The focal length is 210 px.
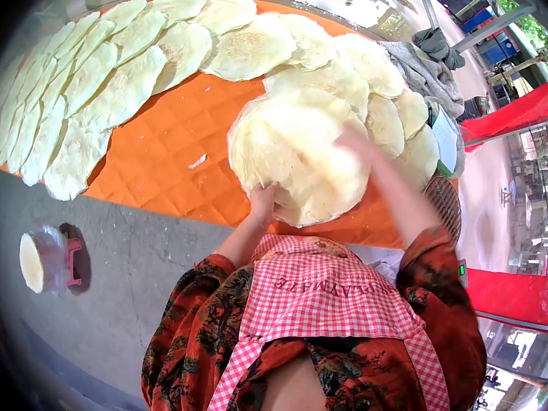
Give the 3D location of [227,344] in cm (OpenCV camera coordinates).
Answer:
(-5.1, 14.4, 18.2)

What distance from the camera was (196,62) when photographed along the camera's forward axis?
541 mm

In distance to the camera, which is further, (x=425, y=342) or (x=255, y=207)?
(x=255, y=207)

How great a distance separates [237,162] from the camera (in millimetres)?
537

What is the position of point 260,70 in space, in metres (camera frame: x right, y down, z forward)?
(-0.051, -0.439, 0.585)

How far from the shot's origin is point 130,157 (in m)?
0.499

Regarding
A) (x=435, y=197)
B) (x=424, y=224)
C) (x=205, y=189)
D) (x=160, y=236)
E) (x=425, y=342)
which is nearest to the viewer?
(x=425, y=342)

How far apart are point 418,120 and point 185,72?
36.48 inches

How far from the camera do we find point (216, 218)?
0.548 metres

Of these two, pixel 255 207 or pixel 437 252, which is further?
pixel 255 207

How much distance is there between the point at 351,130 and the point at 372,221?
0.359m

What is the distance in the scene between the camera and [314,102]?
0.569 m

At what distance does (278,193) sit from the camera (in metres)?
0.545

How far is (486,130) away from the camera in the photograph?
3.522 feet

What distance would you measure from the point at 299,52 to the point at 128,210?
4.375 feet

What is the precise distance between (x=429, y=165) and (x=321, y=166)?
0.542 meters

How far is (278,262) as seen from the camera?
32.5 centimetres

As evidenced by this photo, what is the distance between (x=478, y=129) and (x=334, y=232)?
1.945 m

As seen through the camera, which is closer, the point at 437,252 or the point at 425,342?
the point at 425,342

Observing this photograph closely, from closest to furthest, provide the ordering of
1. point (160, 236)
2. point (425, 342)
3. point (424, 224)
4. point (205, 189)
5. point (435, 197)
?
point (425, 342) → point (424, 224) → point (205, 189) → point (435, 197) → point (160, 236)

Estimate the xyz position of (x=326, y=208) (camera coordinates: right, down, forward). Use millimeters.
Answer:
(148, 9, 582)

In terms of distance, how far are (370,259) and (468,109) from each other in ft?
6.919

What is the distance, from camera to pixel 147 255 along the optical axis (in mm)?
1175
